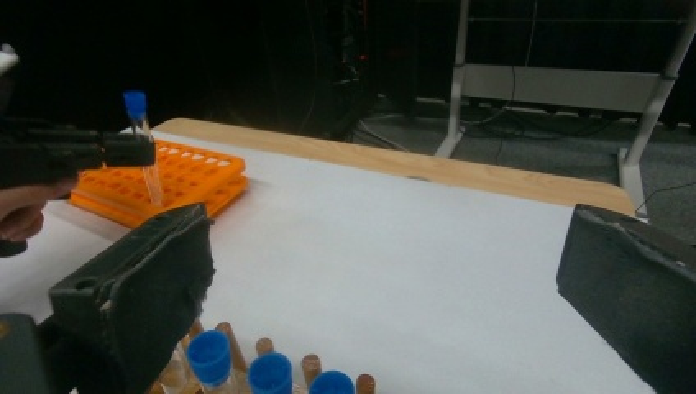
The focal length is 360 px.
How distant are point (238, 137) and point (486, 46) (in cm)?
151.7

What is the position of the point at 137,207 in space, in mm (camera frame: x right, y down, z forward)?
(-221, 11, 373)

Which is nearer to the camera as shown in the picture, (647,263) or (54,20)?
(647,263)

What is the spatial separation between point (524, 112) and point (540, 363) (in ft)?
6.730

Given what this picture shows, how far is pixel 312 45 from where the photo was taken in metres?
1.481

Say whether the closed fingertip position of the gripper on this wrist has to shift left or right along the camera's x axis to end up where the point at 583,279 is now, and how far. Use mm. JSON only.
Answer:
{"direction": "right", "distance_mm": 44}

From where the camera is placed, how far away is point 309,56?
4.977ft

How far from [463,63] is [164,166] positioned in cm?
146.4

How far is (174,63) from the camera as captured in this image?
1.486 m

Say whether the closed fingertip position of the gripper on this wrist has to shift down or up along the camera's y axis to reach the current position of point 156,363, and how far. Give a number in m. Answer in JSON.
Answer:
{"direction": "down", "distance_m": 0.024}

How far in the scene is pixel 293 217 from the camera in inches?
16.14

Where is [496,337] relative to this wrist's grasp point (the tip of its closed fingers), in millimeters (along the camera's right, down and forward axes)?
(105, 98, 158)

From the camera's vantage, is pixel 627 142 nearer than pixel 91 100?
No

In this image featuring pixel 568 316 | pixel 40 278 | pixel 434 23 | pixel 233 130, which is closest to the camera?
pixel 568 316

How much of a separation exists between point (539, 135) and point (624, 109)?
39.6 centimetres

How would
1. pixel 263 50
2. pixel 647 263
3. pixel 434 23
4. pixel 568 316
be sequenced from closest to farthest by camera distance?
pixel 647 263, pixel 568 316, pixel 263 50, pixel 434 23

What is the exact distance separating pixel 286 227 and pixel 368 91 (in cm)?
188.2

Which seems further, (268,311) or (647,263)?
(268,311)

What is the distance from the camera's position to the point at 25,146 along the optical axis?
26.1cm

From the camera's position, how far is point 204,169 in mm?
420

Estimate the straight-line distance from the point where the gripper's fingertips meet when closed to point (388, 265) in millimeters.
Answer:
236

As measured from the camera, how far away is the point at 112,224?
0.424 meters

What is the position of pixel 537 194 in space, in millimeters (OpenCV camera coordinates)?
(236, -4, 439)

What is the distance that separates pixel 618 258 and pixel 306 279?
0.933 ft

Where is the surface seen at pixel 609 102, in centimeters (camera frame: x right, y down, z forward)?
(106.4, -38.4, 142.8)

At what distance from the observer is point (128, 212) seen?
390 millimetres

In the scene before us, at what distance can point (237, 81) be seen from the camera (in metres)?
1.607
